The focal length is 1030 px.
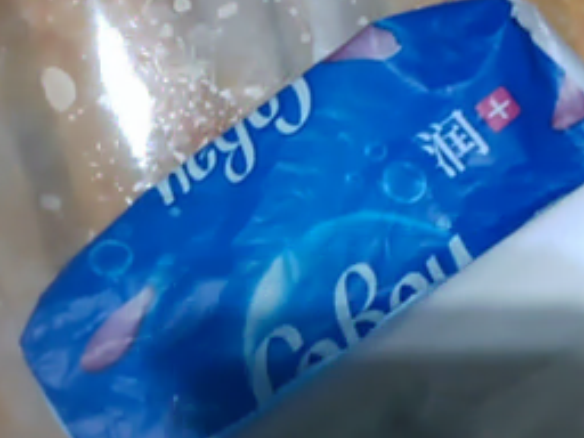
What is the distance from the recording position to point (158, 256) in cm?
23.3

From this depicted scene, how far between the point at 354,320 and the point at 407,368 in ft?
0.051

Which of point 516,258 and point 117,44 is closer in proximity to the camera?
point 516,258

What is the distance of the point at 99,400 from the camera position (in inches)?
8.81

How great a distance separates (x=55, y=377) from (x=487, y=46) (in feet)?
0.409

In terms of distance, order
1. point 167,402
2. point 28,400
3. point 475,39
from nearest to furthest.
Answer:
point 167,402
point 475,39
point 28,400

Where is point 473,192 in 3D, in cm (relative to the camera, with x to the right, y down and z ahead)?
(4.1, -0.6, 24.2)

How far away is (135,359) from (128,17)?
0.095 metres

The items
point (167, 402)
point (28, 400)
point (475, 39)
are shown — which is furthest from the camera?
point (28, 400)

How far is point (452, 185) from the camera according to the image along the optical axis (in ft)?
0.796

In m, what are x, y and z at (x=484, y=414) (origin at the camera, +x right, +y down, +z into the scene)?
(0.043, 0.044, 0.236)

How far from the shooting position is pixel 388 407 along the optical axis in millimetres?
233

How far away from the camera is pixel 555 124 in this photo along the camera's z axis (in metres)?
0.240

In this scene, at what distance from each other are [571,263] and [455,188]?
30mm

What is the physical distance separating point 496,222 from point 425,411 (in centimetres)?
4.6

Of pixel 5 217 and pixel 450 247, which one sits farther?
pixel 5 217

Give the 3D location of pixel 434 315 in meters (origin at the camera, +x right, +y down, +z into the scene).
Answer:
(0.032, 0.022, 0.235)

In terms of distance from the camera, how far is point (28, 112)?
0.874 ft

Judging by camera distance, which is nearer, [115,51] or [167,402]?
[167,402]

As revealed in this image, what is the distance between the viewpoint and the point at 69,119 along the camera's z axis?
0.268 m

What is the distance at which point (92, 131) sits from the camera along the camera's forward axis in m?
0.268

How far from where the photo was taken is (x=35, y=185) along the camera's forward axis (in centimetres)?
26.7

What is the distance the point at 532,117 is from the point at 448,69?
0.022 m
